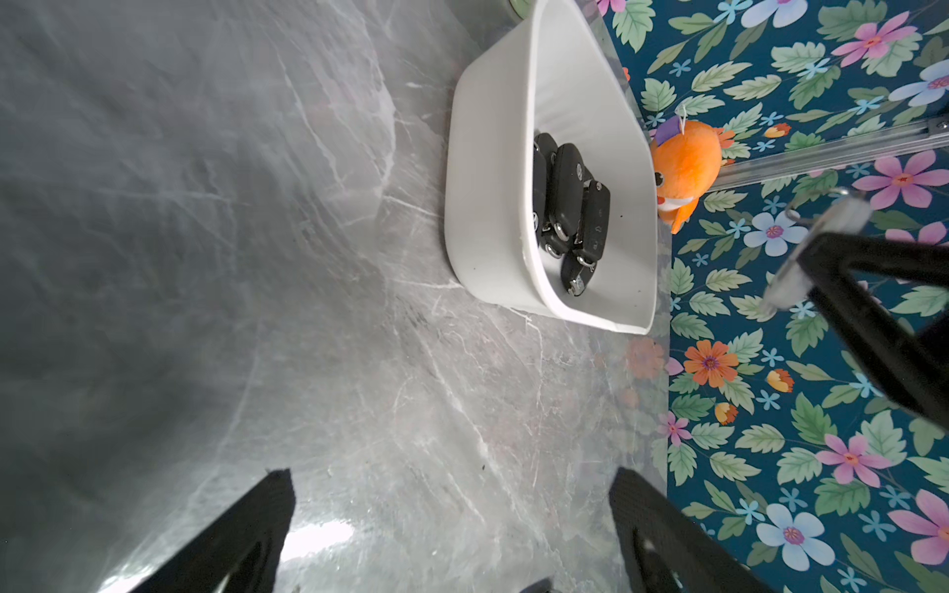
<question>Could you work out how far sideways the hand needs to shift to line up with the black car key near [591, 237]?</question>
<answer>11.3 centimetres right</answer>
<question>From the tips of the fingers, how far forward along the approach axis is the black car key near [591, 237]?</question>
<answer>21.2 centimetres</answer>
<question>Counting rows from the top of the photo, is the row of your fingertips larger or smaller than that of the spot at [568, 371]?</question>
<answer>larger</answer>
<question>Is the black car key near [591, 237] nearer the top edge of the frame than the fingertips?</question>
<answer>yes</answer>
